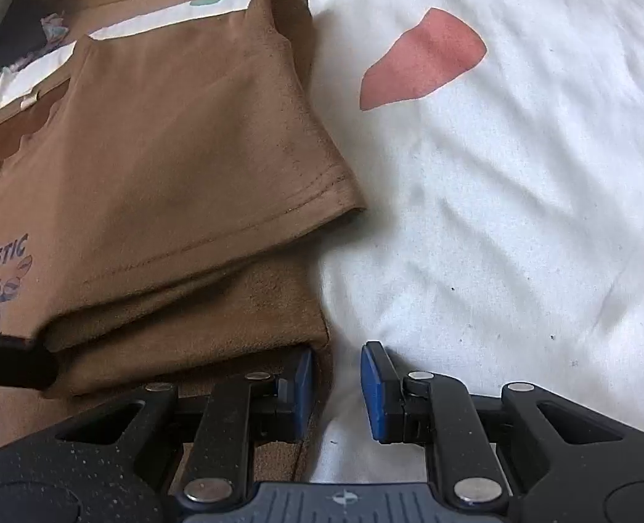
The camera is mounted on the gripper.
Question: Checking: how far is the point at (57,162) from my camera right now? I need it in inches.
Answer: about 11.0 in

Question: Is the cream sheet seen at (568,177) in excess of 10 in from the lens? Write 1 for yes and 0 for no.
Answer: 0

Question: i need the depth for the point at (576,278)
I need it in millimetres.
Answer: about 142 mm

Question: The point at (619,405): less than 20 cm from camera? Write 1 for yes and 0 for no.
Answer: 1

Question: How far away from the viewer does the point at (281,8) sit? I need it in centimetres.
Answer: about 24.9 cm

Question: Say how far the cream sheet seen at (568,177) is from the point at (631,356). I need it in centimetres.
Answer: about 7.5 cm

